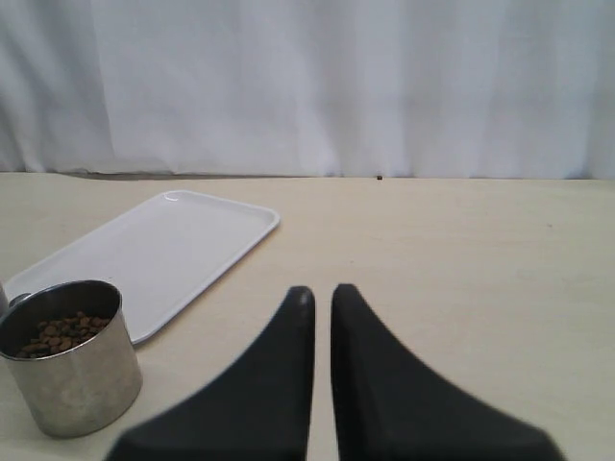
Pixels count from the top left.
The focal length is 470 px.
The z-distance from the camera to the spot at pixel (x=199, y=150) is 28.2 inches.
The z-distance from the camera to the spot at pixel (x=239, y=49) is 25.0 inches.
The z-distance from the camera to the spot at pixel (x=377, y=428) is 2.2 inches.
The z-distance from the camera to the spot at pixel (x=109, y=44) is 25.7 inches.
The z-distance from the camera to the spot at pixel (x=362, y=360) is 3.1 inches.
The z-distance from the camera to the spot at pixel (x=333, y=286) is 18.7 inches.
